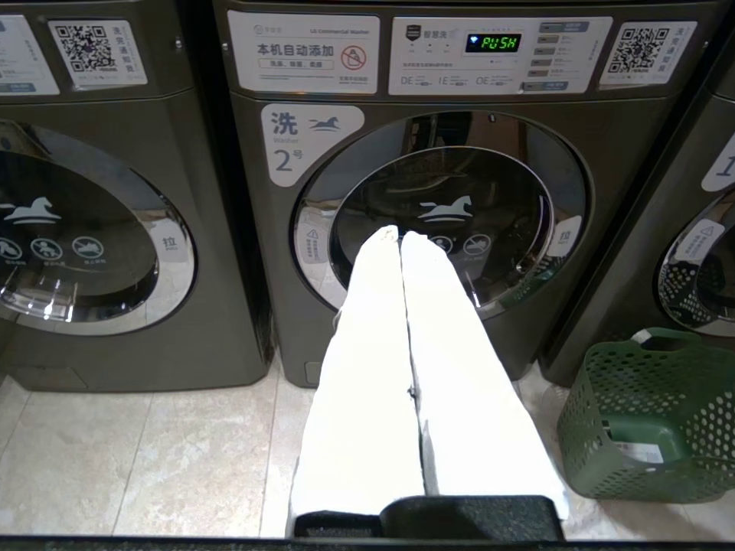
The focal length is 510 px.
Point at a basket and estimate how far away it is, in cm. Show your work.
Position in the image: (674, 417)
Edges: (679, 331), (679, 503)
Size in the image = 503 - 331 = 172 px
Real size: about 40.2 cm
Distance from the camera = focal length * real size / size in the image = 510 * 40.2 / 172 = 119.2 cm
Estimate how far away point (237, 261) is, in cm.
103.6
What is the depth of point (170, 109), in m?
0.745
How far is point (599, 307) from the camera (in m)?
1.143
